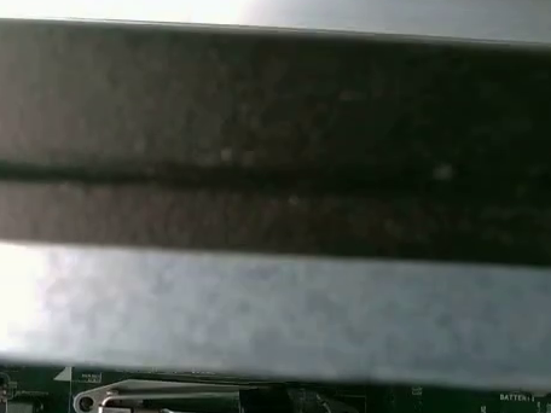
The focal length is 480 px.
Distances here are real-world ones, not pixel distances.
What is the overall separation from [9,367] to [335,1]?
7.70 inches

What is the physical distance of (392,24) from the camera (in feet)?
0.694

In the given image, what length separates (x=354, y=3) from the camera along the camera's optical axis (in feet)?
0.691

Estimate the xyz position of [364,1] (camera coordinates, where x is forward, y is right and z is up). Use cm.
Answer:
(21.1, 3.8, 8.8)

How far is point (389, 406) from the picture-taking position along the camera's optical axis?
6.87 inches

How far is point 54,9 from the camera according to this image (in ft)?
0.653

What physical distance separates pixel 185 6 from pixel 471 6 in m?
0.123

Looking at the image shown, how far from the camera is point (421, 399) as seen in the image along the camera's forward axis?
0.176 meters

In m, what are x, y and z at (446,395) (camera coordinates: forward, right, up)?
(0.177, 0.062, -0.069)

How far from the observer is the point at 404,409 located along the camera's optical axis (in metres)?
0.175

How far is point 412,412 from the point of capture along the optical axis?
17.5 cm

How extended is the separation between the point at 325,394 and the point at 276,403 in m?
0.044

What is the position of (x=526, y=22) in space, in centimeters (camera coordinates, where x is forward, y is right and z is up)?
(21.7, 10.8, 7.9)

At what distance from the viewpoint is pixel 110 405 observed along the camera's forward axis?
163mm

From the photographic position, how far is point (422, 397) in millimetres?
176
